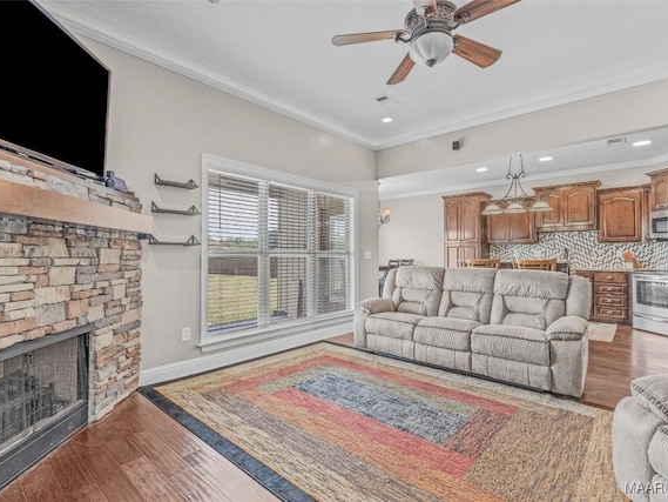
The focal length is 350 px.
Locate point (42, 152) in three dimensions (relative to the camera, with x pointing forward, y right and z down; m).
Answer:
(1.96, -1.65, -0.56)

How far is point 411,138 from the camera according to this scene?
5195 millimetres

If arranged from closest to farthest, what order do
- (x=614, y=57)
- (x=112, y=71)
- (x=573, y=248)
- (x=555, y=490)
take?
(x=555, y=490) → (x=112, y=71) → (x=614, y=57) → (x=573, y=248)

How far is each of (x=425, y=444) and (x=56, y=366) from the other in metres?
2.33

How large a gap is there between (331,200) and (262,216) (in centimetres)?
132

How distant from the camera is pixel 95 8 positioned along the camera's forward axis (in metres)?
2.60

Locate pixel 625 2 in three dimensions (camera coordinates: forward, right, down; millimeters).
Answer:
(2633, 2114, -1801)

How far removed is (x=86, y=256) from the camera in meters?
2.27

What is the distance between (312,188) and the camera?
4.69m

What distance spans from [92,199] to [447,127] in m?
4.23

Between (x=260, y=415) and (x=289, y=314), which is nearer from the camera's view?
(x=260, y=415)

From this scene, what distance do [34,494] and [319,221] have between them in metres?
3.78

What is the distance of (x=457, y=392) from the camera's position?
301 centimetres

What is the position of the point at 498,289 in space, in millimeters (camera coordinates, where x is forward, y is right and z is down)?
(3839, 1757, 415)

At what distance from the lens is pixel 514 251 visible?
7622mm

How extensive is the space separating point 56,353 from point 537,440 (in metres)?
3.05

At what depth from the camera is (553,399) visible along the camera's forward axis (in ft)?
9.47

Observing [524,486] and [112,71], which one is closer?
[524,486]

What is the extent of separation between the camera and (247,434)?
2268mm

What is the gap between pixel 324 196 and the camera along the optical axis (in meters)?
4.94

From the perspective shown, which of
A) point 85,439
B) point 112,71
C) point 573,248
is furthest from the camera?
point 573,248

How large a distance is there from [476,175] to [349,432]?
20.7 ft

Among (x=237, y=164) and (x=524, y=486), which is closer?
(x=524, y=486)
